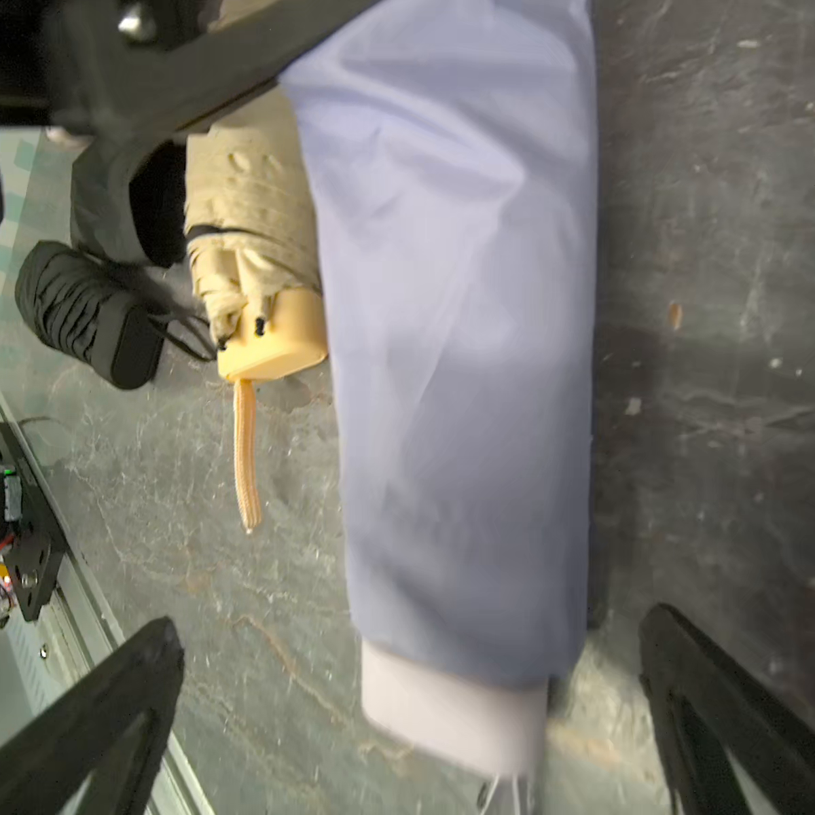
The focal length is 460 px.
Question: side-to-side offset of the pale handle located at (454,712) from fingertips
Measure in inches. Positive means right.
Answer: 0.5

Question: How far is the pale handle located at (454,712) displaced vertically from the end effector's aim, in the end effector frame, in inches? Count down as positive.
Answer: 1.3

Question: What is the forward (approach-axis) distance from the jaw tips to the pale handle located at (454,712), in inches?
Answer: 0.4

